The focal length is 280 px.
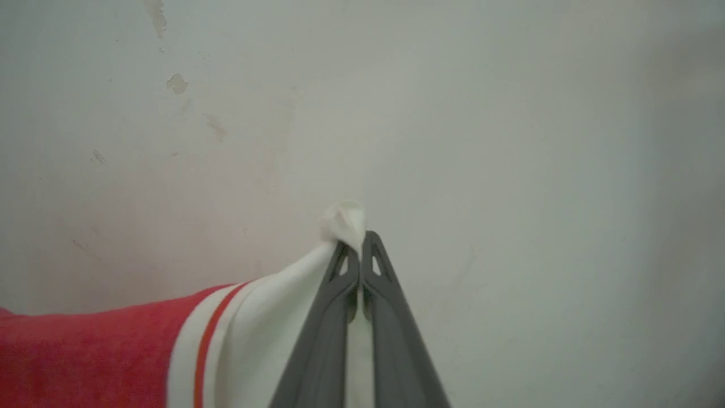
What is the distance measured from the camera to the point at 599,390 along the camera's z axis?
372 mm

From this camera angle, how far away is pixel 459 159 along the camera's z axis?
0.272 meters

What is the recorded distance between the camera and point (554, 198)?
29.2cm

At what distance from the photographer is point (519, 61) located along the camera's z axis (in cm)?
25.5

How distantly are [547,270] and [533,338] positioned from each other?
0.092 meters

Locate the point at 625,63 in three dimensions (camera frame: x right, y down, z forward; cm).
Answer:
(26.5, -14.0, 26.5)

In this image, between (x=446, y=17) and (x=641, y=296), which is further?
(x=641, y=296)

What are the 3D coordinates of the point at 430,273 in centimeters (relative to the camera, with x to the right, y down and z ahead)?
(7.6, 7.5, 29.9)

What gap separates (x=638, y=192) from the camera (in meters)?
0.302

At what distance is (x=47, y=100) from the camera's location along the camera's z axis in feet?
0.719

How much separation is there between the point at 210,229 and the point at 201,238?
0.013 metres

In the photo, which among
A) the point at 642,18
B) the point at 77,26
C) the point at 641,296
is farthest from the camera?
the point at 641,296

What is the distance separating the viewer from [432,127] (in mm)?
261

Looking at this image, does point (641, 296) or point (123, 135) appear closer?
point (123, 135)

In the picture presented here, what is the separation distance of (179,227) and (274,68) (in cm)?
16.8

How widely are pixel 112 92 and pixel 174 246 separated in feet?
0.463

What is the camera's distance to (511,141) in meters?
0.273
